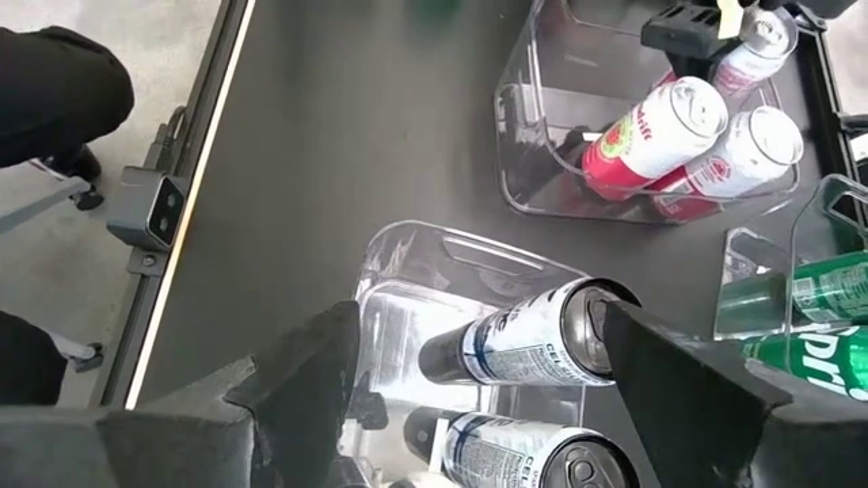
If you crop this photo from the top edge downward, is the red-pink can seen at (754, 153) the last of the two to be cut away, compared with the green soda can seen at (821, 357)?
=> no
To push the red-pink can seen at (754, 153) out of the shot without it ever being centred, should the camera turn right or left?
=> left
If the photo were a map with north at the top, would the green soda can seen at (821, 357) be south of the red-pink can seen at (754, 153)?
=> yes
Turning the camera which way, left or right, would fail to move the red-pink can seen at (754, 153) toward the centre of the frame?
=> left
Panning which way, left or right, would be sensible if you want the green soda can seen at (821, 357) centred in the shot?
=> right
